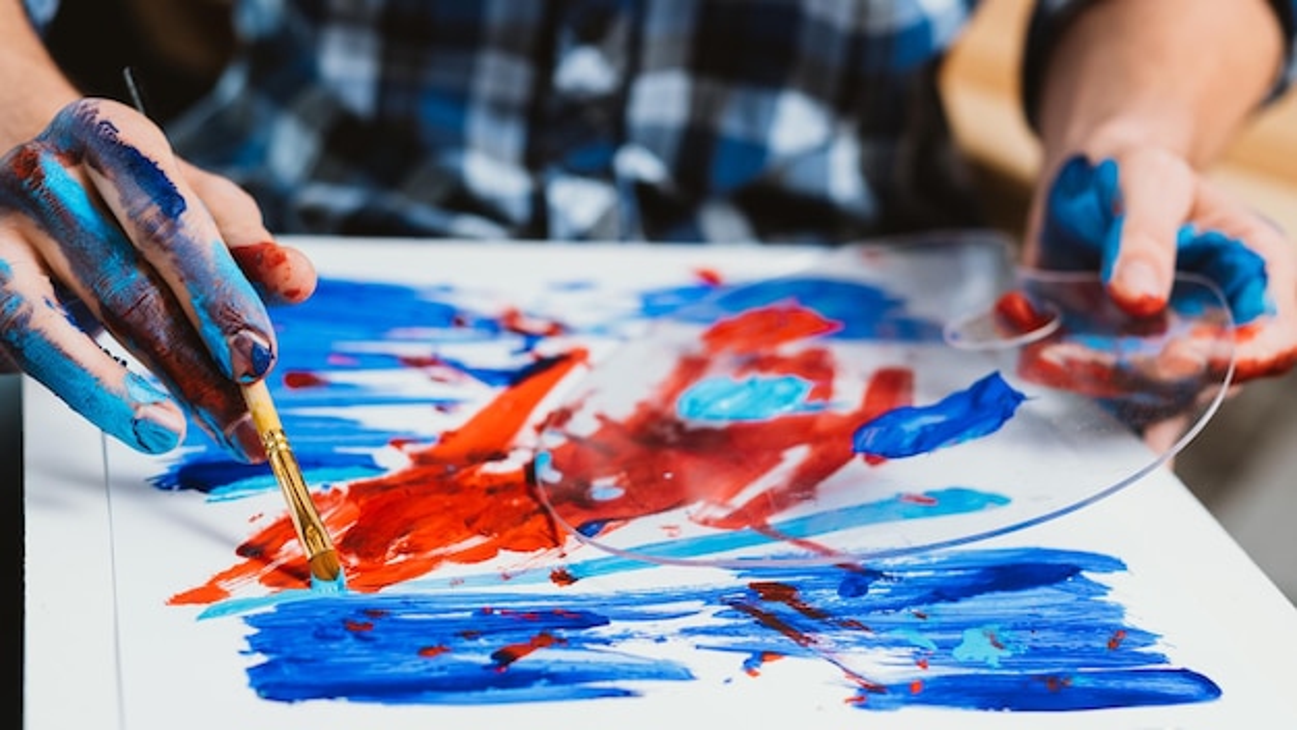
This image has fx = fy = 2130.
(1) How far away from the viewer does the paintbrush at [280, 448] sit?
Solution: Around 64.6 centimeters.
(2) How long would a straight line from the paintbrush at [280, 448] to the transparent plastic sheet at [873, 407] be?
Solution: My estimate is 21.1 centimeters.
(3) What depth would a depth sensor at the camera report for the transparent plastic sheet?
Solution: Estimated at 73.7 centimeters.
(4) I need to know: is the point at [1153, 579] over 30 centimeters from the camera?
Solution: yes
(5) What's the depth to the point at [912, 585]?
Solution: 64.7 centimeters.
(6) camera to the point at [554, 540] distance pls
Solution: It's about 66.2 centimeters away.
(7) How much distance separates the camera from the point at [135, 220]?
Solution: 64.5 centimeters or so.
